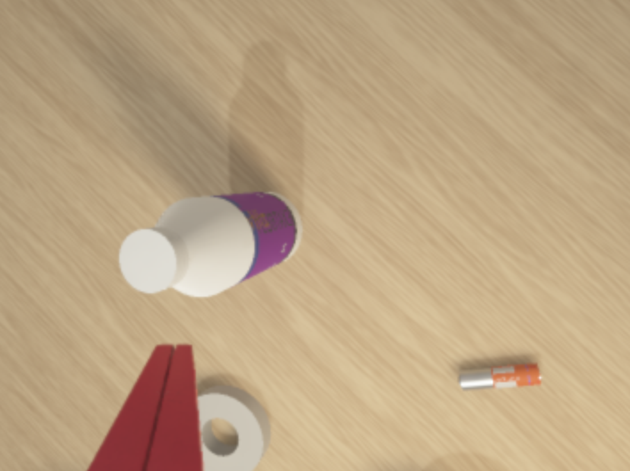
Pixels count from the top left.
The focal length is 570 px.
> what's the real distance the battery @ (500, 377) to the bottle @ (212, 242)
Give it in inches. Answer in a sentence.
The vector from the battery @ (500, 377) to the bottle @ (212, 242) has a length of 8.6 inches.
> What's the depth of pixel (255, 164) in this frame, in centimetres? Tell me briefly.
Pixel (255, 164) lies at roughly 42.3 centimetres from the camera.
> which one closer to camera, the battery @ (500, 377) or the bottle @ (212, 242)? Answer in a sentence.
From the camera's viewpoint, the closer of the battery @ (500, 377) and the bottle @ (212, 242) is the bottle.
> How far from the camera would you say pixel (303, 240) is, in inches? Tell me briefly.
Pixel (303, 240) lies at roughly 16.5 inches from the camera.
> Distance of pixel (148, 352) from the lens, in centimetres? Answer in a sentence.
From the viewpoint of this photo, pixel (148, 352) is 46.2 centimetres away.
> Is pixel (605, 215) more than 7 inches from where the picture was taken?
Yes
